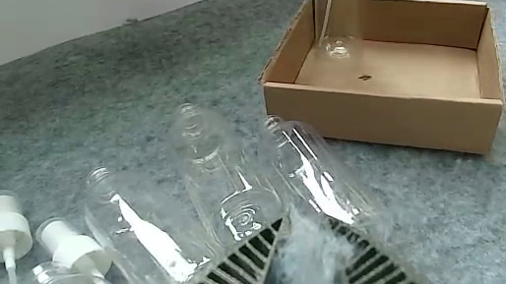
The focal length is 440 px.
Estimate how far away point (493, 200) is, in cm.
26.6
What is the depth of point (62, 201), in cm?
27.4
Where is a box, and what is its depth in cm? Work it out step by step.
Position in the image: (394, 122)
Opposite edges: (273, 56), (502, 80)
Size in the image = sqrt((502 - 273)^2 + (80 - 56)^2) = 230 px
True size: about 15.8 cm
Depth = focal length * true size / size in the image = 440 * 15.8 / 230 = 30.2 cm
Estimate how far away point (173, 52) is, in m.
0.406
